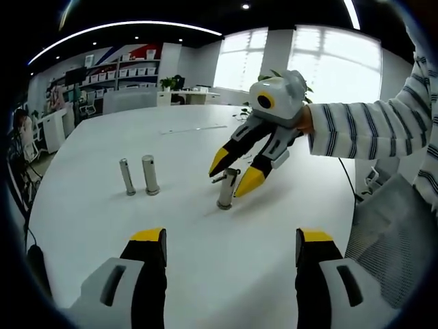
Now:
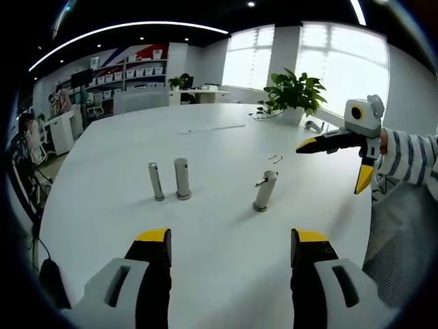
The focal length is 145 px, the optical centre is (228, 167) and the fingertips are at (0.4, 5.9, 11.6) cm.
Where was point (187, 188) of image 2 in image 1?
[155, 184]
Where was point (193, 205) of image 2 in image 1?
[161, 201]
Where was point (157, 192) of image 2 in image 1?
[128, 187]
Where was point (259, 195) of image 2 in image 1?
[221, 193]
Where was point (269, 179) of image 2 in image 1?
[228, 176]
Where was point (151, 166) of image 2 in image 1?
[122, 162]
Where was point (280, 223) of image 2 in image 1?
[244, 221]
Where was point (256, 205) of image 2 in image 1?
[220, 202]
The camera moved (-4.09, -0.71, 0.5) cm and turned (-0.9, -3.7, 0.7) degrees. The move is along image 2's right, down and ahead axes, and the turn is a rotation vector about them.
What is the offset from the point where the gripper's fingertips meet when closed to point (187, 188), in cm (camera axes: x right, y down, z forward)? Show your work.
Match in image 1: (155, 184)
Lens distortion: too large to triangulate
Estimated depth ≈ 21.7 cm
Right of the camera ≈ -6.4 cm
Down from the camera ≈ 3.3 cm
Offset = (right, down, depth) - fingertips = (-6.4, 3.3, 21.7) - (0.4, 5.9, 11.6) = (-6.8, -2.6, 10.1) cm
Is that point where the fingertips would close? no
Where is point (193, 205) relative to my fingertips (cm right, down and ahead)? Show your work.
Match in image 1: (161, 201)
Lens distortion: too large to triangulate
Estimated depth ≈ 21.3 cm
Right of the camera ≈ -5.5 cm
Down from the camera ≈ 5.9 cm
Offset = (right, down, depth) - fingertips = (-5.5, 5.9, 21.3) - (0.4, 5.9, 11.6) = (-5.9, 0.0, 9.7) cm
Is that point where the fingertips would close? no
